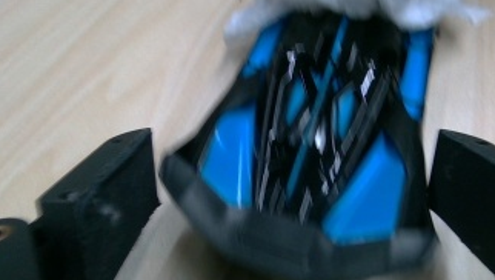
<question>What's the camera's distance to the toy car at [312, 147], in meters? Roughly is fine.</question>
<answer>0.08 meters</answer>
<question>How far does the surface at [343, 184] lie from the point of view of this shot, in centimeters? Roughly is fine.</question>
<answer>8 centimeters</answer>
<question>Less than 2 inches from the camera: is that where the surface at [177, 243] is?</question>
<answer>nope</answer>
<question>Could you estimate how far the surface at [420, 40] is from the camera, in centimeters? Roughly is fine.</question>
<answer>10 centimeters</answer>
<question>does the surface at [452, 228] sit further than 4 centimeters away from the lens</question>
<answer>yep</answer>
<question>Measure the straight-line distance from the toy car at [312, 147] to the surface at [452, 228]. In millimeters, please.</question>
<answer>41 millimeters</answer>
